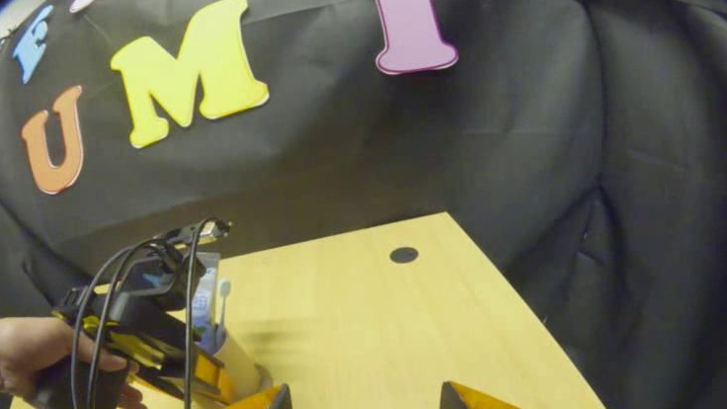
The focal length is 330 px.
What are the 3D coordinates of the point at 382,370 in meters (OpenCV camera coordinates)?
(0.024, 0.232, 0.343)

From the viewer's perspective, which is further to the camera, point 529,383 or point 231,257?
point 231,257

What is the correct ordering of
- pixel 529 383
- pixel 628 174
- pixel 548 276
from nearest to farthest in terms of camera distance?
pixel 529 383, pixel 628 174, pixel 548 276

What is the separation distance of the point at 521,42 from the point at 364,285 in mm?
641

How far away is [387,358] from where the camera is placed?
36.2 centimetres

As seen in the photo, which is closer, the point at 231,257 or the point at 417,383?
the point at 417,383

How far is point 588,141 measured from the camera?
59.3 centimetres

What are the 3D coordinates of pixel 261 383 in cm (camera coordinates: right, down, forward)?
(-13.9, 26.3, 34.2)

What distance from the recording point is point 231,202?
0.65 metres

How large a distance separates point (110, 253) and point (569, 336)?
138.8cm

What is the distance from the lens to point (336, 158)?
63.4 cm

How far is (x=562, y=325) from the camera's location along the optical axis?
0.81 m

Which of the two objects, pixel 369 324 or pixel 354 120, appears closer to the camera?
pixel 369 324

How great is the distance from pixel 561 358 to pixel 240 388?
40.2 cm

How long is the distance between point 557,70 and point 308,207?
0.65 m

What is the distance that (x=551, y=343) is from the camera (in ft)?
1.06

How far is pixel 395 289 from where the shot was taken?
492 millimetres

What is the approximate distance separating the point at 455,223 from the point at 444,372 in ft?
1.29

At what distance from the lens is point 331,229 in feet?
2.29

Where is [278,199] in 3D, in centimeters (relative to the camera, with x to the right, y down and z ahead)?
(-18.0, -1.6, 65.6)

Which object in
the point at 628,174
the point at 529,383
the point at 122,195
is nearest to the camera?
the point at 529,383

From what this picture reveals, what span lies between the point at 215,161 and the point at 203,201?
0.335ft

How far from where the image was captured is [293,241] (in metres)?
0.70
